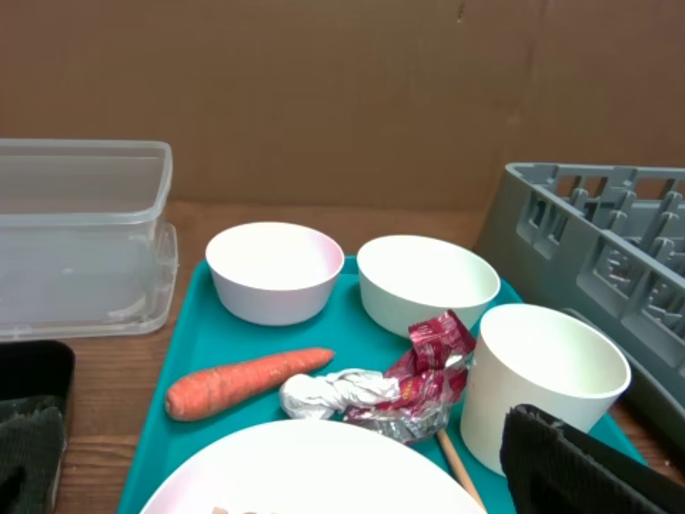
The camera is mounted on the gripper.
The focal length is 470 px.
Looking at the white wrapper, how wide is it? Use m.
0.024

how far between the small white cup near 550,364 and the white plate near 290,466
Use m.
0.170

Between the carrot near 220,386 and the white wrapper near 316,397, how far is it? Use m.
0.061

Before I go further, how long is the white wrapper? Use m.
0.079

